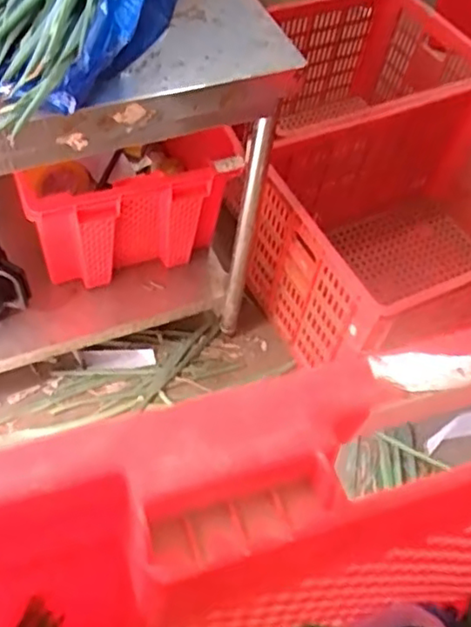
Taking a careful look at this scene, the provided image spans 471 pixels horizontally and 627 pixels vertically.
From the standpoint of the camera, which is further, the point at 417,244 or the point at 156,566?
the point at 417,244

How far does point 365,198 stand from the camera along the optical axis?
7.132ft

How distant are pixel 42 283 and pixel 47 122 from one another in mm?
677

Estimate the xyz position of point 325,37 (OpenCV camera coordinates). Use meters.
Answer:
(0.297, -0.915, 2.098)

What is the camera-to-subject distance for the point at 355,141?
1.571 m

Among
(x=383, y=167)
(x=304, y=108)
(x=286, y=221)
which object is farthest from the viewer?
(x=304, y=108)

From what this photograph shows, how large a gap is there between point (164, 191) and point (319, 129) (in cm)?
50.0

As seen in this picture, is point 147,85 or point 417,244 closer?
point 147,85

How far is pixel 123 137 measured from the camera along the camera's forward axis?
926mm

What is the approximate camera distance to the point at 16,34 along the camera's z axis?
836 millimetres

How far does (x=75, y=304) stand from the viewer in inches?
58.95

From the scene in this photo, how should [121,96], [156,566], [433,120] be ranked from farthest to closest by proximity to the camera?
1. [433,120]
2. [121,96]
3. [156,566]

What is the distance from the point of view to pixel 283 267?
1.605 metres

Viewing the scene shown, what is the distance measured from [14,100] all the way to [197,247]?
799mm

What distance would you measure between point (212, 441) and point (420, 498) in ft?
0.286

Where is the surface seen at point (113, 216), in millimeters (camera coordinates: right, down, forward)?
(-241, -193, 1251)

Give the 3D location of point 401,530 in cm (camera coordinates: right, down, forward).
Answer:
(7.1, 9.2, 29.4)

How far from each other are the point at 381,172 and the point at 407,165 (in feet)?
0.288

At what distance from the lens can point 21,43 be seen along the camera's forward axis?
0.817m

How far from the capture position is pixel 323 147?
1.596m

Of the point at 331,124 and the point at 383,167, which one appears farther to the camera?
the point at 383,167

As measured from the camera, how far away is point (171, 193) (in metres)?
1.289

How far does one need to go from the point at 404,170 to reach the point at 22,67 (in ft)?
4.796
